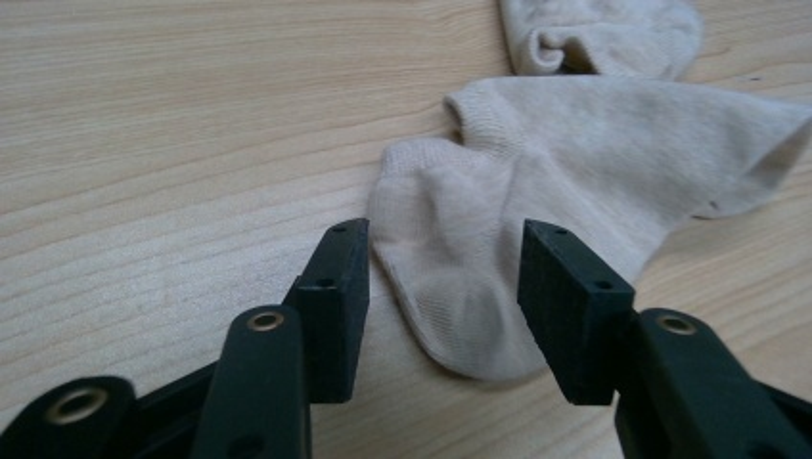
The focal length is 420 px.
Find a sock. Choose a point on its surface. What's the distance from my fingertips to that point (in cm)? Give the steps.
Where the fingertips would meet: at (441, 257), depth ≈ 11.4 cm
Sock: at (598, 155), depth ≈ 13.3 cm
Forward = object depth - fingertip depth = 13.3 - 11.4 = 1.9 cm
Right of the fingertips ≈ 5.2 cm
Down from the fingertips ≈ -3.1 cm
Total distance = √(forward² + right² + down²) = √(1.9² + 5.2² + (-3.1)²) = 6.3 cm
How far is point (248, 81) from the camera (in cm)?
15.4
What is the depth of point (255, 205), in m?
0.130
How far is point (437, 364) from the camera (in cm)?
11.4
